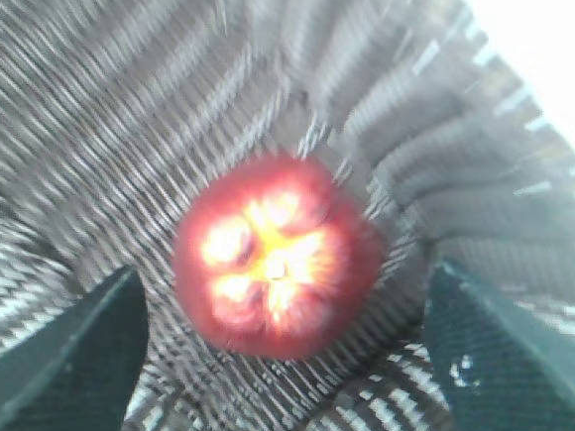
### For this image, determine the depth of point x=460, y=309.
101 millimetres

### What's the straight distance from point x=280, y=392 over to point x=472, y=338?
117 millimetres

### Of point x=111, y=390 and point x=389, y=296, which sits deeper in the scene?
Point x=389, y=296

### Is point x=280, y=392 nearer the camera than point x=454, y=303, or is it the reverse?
Point x=454, y=303

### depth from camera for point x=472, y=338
96 millimetres

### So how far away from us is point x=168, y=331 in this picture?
195 millimetres

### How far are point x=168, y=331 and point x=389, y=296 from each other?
88 millimetres

